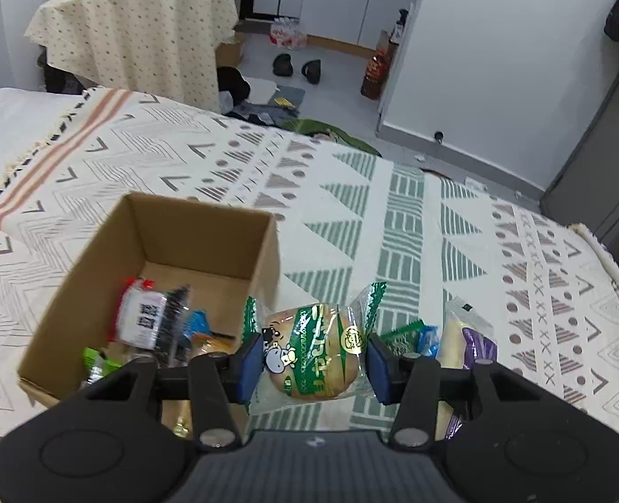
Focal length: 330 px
Input: Tell me the distance between the camera and the surface at [422, 85]. In inches, please. Leave out the unit.
Output: 48.1
Input: Give the depth of the surface at [288, 105] relative to the camera. In inches, please. Leave out the unit.
Output: 59.0
Input: Depth of the surface at [97, 38] from the viewer, in inches? Leave out the unit.
Output: 19.9
Input: Checking: how far is the surface at [147, 83] from my camera right now, in inches? Leave out the unit.
Output: 26.2
Input: Depth to the surface at [470, 74], please. In inches, please. Leave out the unit.
Output: 43.7
Input: Does the surface at [511, 170] or the surface at [492, 306] sit farther from the camera?
Output: surface at [511, 170]
